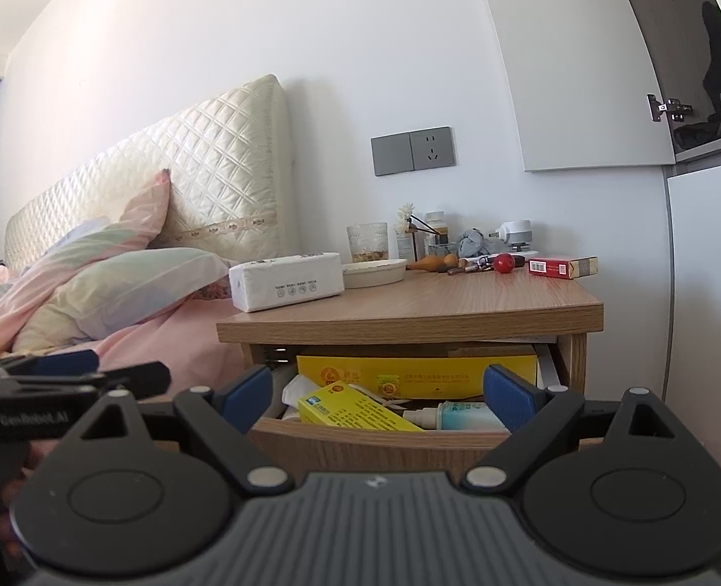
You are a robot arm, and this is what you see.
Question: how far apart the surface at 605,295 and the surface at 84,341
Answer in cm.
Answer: 93

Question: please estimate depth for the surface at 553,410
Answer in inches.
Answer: 3

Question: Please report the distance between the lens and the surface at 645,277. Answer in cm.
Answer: 62

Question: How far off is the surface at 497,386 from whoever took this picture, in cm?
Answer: 11

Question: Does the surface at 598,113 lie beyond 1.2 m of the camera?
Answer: No.

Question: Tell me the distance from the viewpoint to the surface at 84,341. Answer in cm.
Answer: 43

